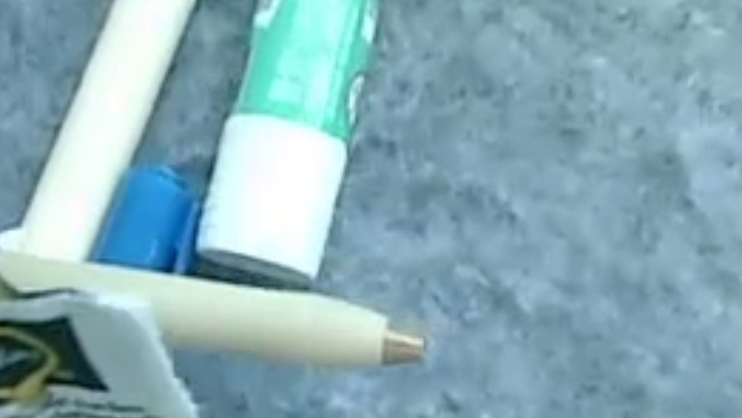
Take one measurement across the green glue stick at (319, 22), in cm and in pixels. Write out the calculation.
Actual span: about 1.9 cm
Edges: (257, 7), (373, 36)
Span in pixels = sqrt((373 - 257)^2 + (36 - 7)^2) = 120 px
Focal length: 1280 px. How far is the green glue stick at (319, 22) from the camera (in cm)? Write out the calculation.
Distance = focal length * actual span / span in pixels = 1280 * 1.9 / 120 = 20.3 cm
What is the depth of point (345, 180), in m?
0.216
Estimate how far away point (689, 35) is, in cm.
22.2
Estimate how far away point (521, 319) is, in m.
0.212
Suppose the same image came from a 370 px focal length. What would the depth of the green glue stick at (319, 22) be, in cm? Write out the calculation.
Distance = focal length * actual span / span in pixels = 370 * 1.9 / 120 = 5.9 cm
